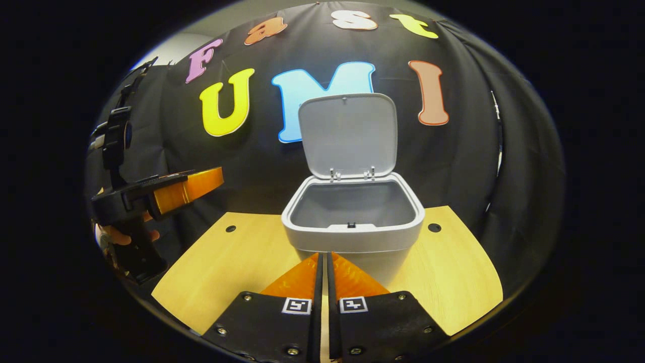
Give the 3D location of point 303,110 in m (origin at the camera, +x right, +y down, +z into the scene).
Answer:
(-0.037, -0.167, 0.275)

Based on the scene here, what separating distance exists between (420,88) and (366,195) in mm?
464

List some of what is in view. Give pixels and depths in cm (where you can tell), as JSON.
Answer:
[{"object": "garbage bin", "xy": [352, 222]}, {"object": "counter", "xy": [227, 262], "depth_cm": 42.2}]

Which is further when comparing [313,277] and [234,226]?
[234,226]

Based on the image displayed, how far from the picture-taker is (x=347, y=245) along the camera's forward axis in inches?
7.87

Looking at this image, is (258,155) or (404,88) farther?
(258,155)

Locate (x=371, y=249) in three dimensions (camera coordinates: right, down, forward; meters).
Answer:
(0.067, 0.097, 0.197)

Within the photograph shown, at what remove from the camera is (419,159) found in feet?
1.634

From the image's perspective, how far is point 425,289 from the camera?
0.855 feet

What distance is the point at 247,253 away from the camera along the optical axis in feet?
1.563

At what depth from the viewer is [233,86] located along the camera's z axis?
42.7cm

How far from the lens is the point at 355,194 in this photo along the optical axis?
36.6 cm

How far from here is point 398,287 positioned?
0.971 ft

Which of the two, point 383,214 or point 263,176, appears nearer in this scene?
point 383,214

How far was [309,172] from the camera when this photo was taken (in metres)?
0.563

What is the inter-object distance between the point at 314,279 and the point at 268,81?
0.617 m

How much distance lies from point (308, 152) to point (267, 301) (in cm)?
31.1

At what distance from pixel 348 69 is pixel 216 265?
2.838 ft
